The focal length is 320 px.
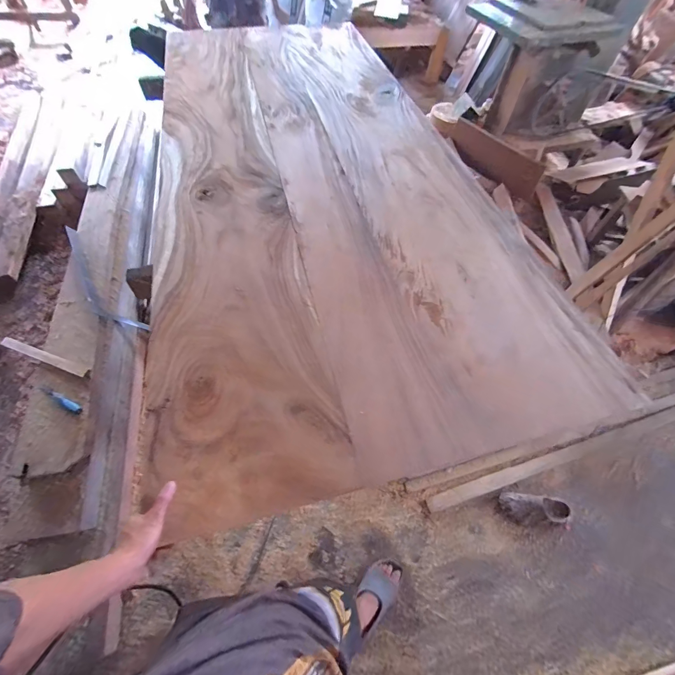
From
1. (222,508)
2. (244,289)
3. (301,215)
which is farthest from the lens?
(301,215)

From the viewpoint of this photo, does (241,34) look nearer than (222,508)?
No

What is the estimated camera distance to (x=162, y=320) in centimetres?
73.4

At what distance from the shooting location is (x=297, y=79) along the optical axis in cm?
144.7

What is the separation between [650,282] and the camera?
1509mm

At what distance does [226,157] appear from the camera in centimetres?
109.3

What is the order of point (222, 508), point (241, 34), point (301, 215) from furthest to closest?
point (241, 34), point (301, 215), point (222, 508)

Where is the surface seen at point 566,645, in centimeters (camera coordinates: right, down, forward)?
(78.2, 105.0, 107.9)

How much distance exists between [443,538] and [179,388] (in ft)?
3.770

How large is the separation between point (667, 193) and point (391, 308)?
164.5 centimetres

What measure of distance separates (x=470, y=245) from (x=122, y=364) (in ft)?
4.696

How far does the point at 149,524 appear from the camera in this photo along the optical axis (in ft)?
1.632

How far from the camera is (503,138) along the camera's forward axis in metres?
2.166

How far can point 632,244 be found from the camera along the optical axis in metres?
1.509

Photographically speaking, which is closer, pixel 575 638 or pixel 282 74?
pixel 575 638

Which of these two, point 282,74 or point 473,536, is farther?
point 282,74

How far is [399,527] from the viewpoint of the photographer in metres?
1.237

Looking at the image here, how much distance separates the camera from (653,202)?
1481mm

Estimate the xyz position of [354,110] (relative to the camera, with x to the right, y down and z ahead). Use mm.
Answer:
(71, -940, 1313)

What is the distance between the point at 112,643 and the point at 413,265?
59.37 inches

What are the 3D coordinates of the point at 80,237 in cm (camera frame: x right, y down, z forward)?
(-127.7, -49.7, 157.6)

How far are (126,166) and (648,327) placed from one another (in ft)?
10.096

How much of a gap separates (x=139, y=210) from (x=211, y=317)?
5.085 feet
